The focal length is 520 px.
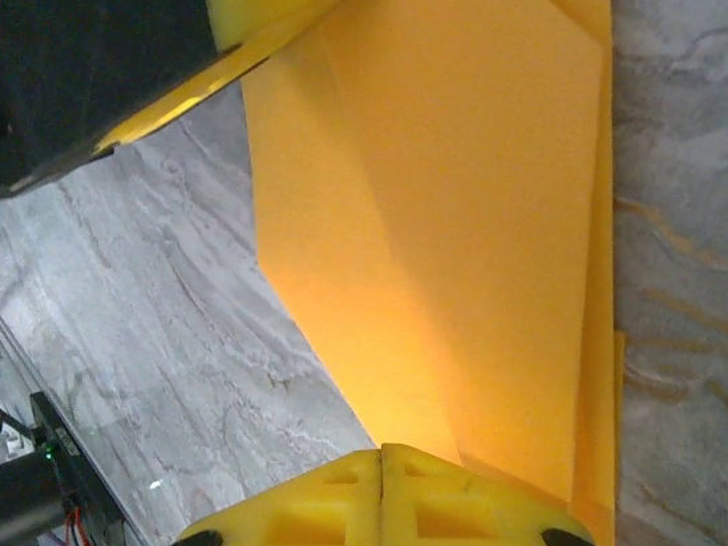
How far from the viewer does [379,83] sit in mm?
100

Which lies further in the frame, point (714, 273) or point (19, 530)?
point (19, 530)

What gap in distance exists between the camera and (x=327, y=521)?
7.1 centimetres

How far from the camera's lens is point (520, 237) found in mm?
85

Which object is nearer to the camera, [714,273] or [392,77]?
[714,273]

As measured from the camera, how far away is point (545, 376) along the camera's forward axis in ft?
0.285

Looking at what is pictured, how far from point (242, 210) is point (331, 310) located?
0.045 m

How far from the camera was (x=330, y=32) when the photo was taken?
10.8cm

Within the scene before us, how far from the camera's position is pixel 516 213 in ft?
0.277

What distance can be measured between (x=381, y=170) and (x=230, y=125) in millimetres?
62

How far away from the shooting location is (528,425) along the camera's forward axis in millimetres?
92

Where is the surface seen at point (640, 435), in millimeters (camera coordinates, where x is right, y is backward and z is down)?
(43, -78, 25)

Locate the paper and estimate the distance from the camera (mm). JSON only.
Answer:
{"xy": [481, 223], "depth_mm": 90}

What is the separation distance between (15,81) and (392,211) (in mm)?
65

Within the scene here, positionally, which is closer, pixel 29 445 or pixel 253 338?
pixel 253 338

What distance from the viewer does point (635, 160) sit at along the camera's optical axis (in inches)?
2.79

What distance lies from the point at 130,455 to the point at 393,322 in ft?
0.823

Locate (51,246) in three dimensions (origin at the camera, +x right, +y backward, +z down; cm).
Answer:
(-20.1, -33.6, -1.7)
